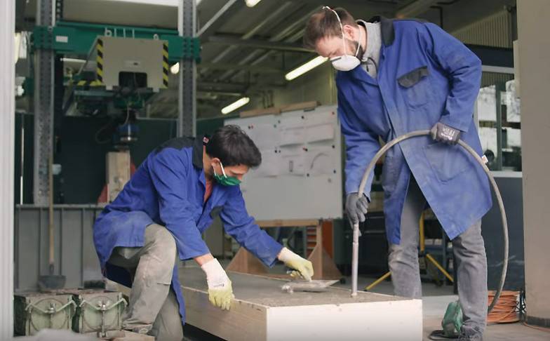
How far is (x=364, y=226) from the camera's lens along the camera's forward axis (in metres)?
7.96

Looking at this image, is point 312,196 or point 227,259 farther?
point 227,259

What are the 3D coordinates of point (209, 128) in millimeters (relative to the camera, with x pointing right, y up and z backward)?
(-1010, 653, -10656)

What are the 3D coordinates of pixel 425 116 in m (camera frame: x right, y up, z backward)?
(0.61, 0.22, -2.80)

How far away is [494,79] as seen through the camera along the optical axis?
5547mm

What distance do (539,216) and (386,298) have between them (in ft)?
4.56

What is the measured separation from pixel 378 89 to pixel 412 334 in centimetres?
100

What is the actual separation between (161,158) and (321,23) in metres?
0.84

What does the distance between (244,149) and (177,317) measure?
78cm

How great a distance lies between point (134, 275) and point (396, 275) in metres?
1.14

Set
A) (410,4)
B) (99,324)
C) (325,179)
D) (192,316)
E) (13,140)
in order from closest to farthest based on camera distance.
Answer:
(13,140), (99,324), (192,316), (325,179), (410,4)

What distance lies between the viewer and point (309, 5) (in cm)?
953

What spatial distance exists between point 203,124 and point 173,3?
2515 millimetres

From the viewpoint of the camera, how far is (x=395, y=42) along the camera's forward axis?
2822 mm

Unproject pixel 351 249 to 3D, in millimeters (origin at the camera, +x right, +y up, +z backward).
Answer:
(906, -940, -8242)

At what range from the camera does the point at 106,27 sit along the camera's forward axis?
6.90 meters

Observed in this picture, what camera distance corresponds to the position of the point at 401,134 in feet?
9.22

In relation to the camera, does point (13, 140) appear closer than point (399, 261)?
Yes

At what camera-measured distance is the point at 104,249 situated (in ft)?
9.35

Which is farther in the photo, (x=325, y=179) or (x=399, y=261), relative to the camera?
(x=325, y=179)

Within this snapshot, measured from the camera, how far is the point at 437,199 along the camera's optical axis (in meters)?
2.74

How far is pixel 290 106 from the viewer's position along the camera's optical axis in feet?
21.5

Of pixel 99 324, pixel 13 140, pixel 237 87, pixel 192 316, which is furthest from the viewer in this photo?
pixel 237 87
